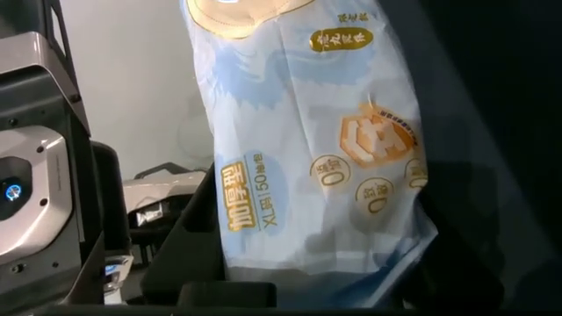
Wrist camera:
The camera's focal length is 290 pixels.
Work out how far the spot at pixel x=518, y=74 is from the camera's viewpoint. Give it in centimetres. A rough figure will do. 17 cm
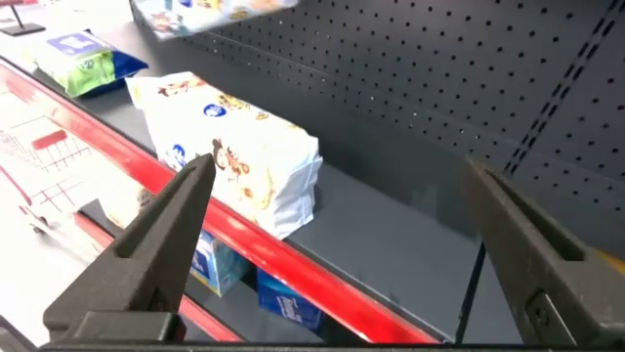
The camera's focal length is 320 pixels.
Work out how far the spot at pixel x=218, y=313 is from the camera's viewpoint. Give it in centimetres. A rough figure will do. 69 cm
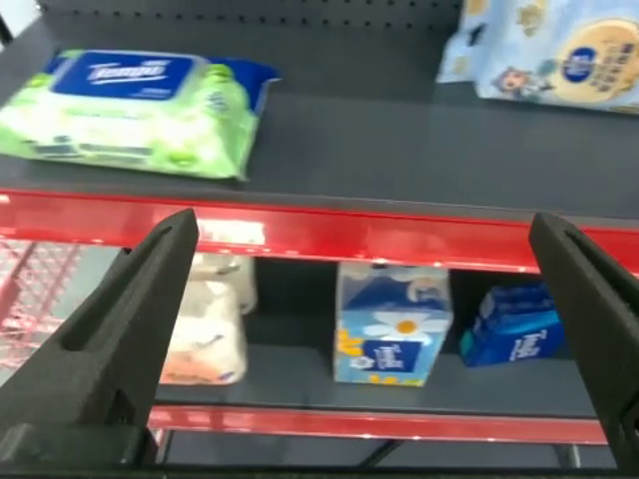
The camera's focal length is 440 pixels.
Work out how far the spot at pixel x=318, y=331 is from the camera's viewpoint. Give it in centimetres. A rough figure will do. 71 cm
